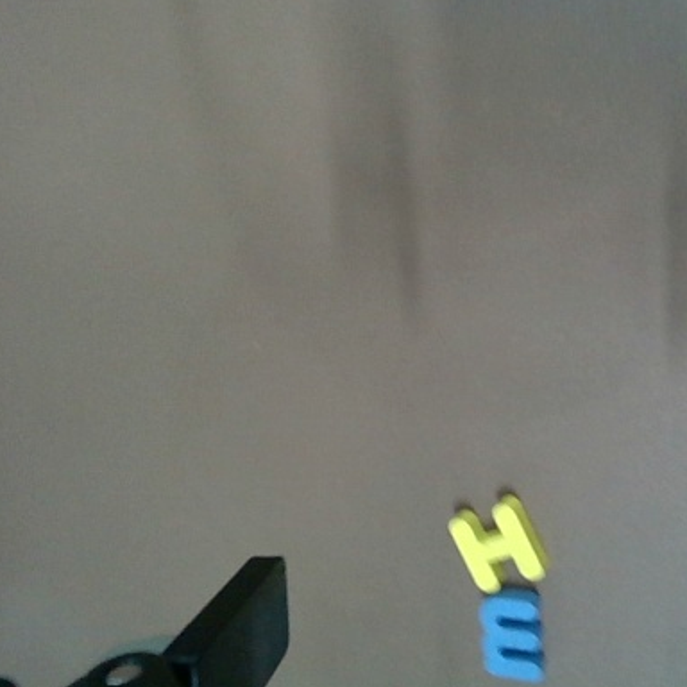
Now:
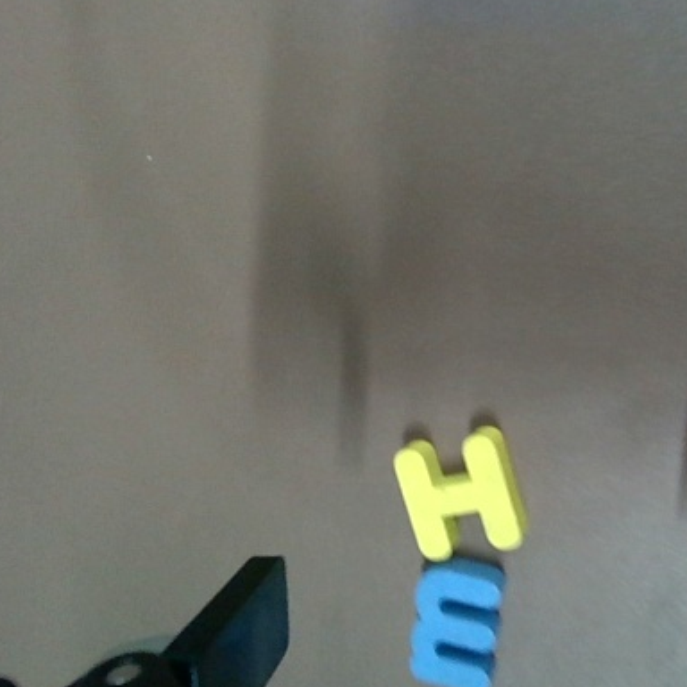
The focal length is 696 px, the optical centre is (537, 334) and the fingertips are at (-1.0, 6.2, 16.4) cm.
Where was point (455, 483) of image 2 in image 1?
[493, 537]
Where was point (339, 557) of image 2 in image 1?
[423, 595]
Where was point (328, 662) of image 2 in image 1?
[427, 667]
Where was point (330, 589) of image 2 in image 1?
[420, 618]
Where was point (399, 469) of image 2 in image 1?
[453, 531]
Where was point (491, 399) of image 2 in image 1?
[508, 477]
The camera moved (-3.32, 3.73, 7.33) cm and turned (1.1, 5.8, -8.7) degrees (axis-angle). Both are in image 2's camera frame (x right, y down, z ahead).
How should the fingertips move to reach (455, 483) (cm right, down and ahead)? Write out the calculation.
In image 1: (493, 537)
Lens distortion: small
With the camera's turn undone = (493, 537) rotated by (-1.1, -5.8, 8.7) degrees = (389, 540)
Disparity in x = 389 − 455 = -66 px
Pixels from centre = 389 − 537 = -148 px
Depth = (focal length × move right − pixels from centre × move ahead) / disparity = (696 × (-3.32) − (-148) × 7.33) / (-66) = (-2310.72 − (-1084.84)) / (-66) = -1225.88 / (-66) = 18.6 cm
Right of the camera = (x − centre x) × depth / focal length = (455 − 537) × 18.6 / 696 = -2.2 cm
Down from the camera = (y − centre y) × depth / focal length = (483 − 334) × 18.6 / 696 = 4.0 cm
Offset = (right, down, depth) − fingertips = (-2.2, 4.0, 18.6) − (-1.0, 6.2, 16.4) = (-1.2, -2.2, 2.2) cm
Between the fingers? no
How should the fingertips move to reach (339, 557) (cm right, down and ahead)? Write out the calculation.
In image 1: (423, 595)
Lens distortion: small
With the camera's turn undone = (423, 595) rotated by (-1.1, -5.8, 8.7) degrees = (307, 591)
Disparity in y = 591 − 557 = 34 px
Pixels from centre = 591 − 334 = 257 px
Depth = (focal length × move down − pixels from centre × move ahead) / disparity = (696 × 3.73 − 257 × 7.33) / 34 = (2596.08 − 1883.81) / 34 = 712.27 / 34 = 20.9 cm
Right of the camera = (x − centre x) × depth / focal length = (339 − 537) × 20.9 / 696 = -5.9 cm
Down from the camera = (y − centre y) × depth / focal length = (557 − 334) × 20.9 / 696 = 6.7 cm
Offset = (right, down, depth) − fingertips = (-5.9, 6.7, 20.9) − (-1.0, 6.2, 16.4) = (-4.9, 0.5, 4.5) cm
Between the fingers? no
